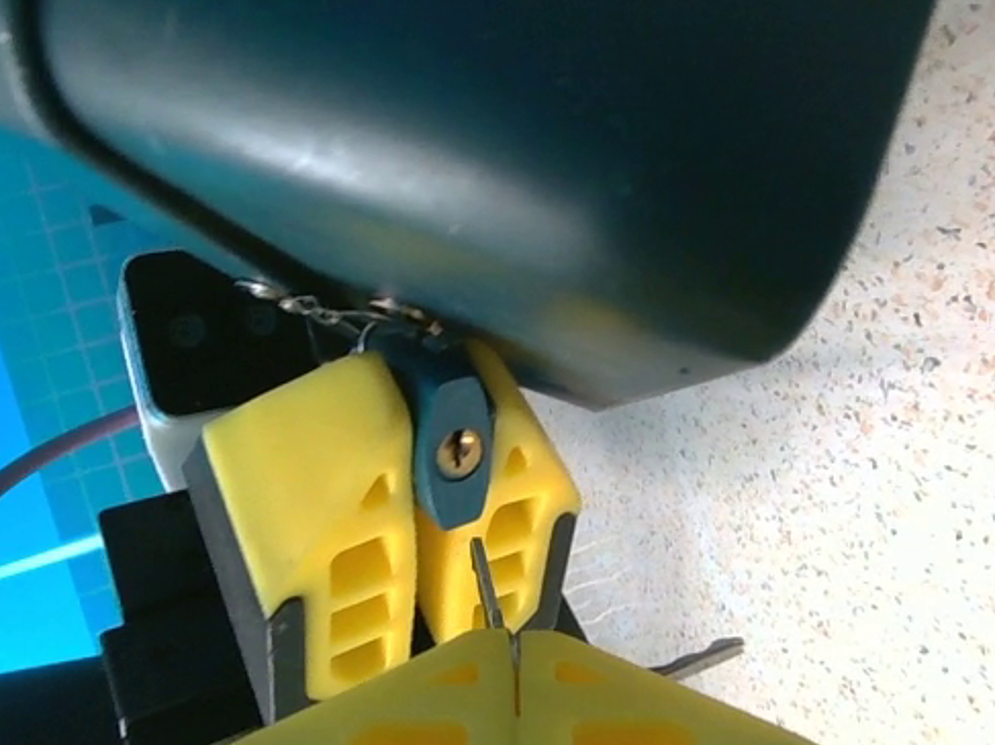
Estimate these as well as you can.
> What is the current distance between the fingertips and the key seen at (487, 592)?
0.043 m in a straight line.
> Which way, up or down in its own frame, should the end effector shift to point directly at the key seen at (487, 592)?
Go down.
